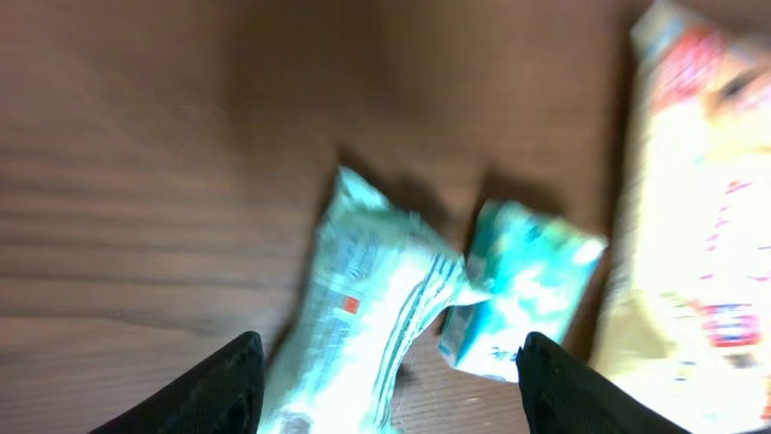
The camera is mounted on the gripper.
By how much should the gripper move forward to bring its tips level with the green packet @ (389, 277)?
2.0 inches
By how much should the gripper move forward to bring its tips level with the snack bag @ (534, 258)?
2.7 inches
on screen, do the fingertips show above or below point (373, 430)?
above
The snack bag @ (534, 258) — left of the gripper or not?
no
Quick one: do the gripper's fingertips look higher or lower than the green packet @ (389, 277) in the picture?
lower
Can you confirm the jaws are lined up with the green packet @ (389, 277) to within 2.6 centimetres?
yes
